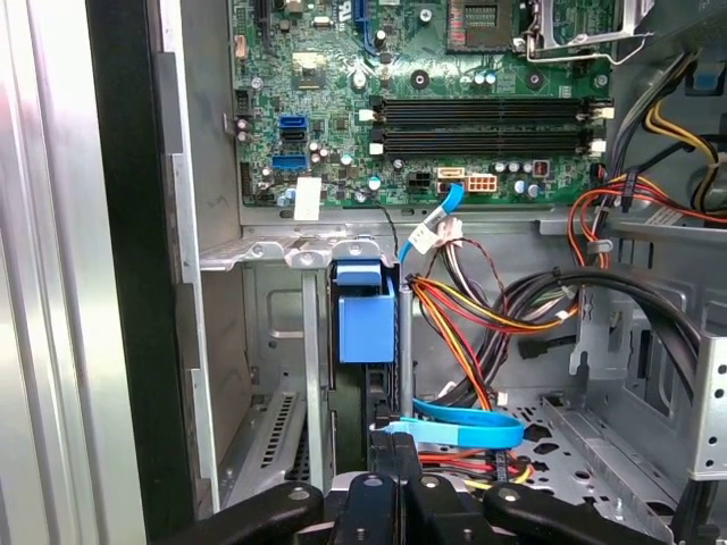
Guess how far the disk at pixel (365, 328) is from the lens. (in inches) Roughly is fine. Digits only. 7
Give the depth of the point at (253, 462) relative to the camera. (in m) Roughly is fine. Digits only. 0.23
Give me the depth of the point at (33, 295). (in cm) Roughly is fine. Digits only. 33
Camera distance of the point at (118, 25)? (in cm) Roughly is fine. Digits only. 14
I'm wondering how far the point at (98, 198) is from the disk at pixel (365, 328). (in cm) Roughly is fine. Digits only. 25
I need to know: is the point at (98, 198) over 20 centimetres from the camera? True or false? True.
